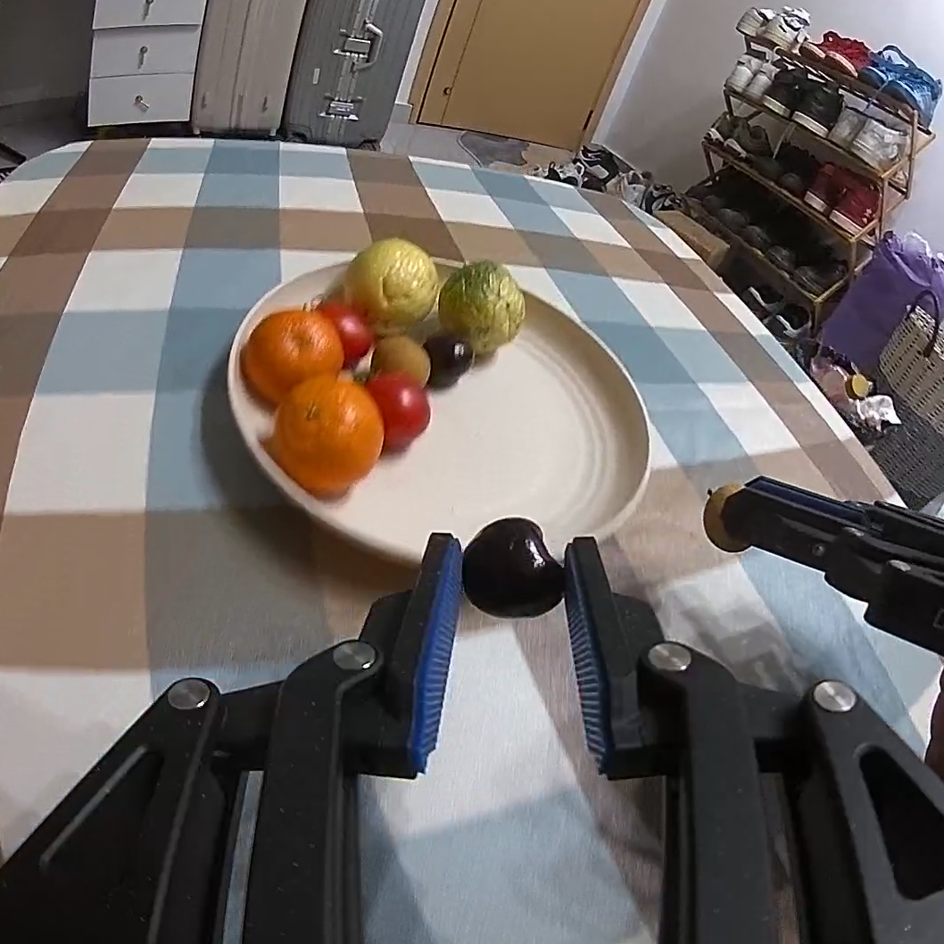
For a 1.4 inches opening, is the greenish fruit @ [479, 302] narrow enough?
no

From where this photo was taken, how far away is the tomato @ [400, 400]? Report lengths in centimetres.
23 centimetres

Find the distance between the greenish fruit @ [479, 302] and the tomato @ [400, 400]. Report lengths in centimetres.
8 centimetres

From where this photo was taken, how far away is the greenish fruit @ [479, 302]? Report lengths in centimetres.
28 centimetres

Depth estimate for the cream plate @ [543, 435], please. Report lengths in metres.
0.28 metres

